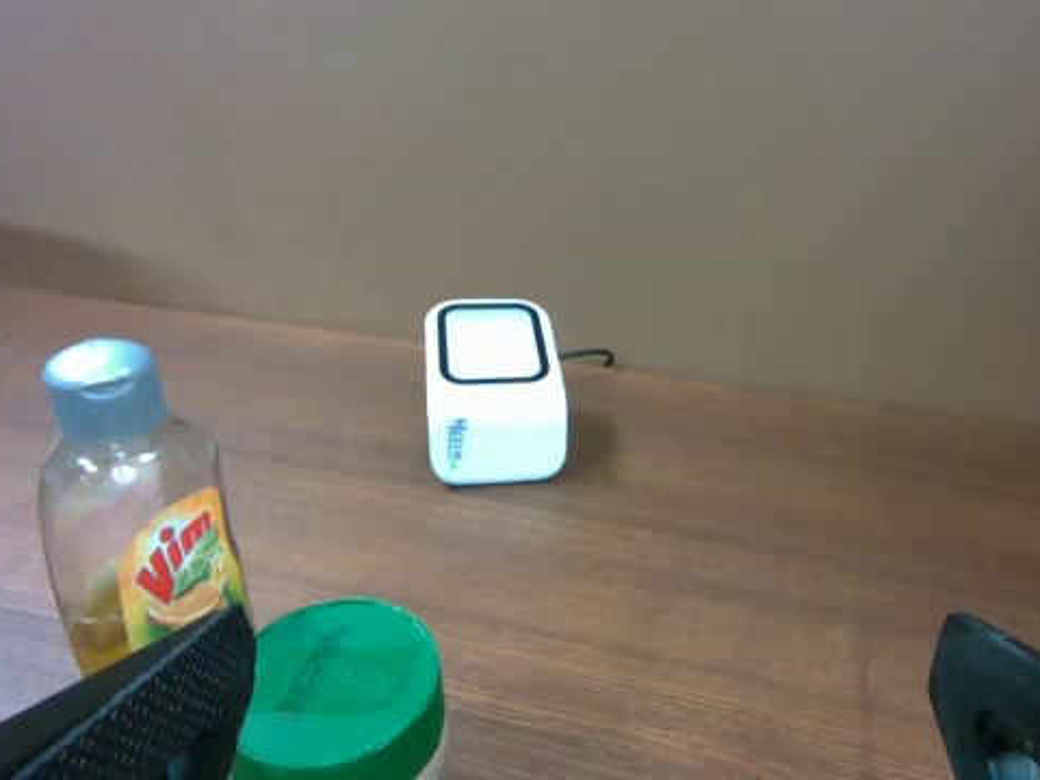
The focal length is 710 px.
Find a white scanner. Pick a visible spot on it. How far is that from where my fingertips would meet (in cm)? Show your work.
Where the fingertips would meet: pixel (592, 645), depth ≈ 9.5 cm
White scanner: pixel (497, 391), depth ≈ 44.8 cm
Forward = object depth - fingertip depth = 44.8 - 9.5 = 35.3 cm
Right of the fingertips ≈ -6.1 cm
Down from the fingertips ≈ -3.3 cm
Straight-line distance = sqrt(forward^2 + right^2 + down^2) = sqrt(35.3^2 + (-6.1)^2 + (-3.3)^2) = 36.0 cm
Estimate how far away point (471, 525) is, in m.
0.422
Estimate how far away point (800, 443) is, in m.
0.535
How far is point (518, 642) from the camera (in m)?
0.340
